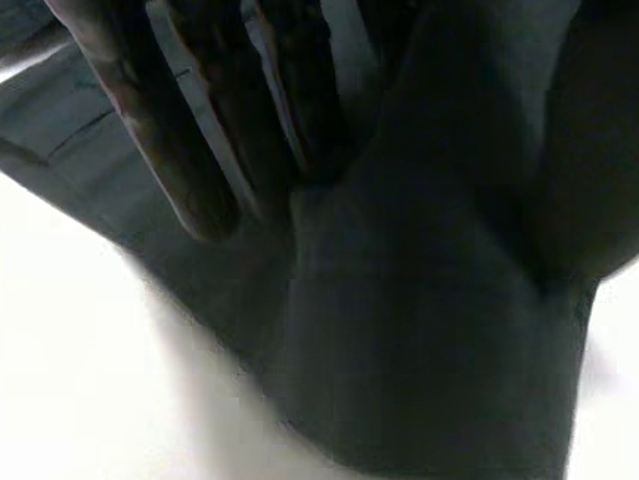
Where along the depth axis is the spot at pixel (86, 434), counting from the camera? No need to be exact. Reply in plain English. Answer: It's roughly 232 millimetres from the lens.
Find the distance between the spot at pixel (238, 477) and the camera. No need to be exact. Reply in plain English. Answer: The camera is 212 millimetres from the spot at pixel (238, 477).
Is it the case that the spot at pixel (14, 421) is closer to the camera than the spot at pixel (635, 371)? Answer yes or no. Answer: No
